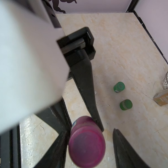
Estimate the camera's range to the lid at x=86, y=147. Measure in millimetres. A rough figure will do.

81 millimeters

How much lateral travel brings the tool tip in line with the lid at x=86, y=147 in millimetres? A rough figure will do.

left 3 millimeters

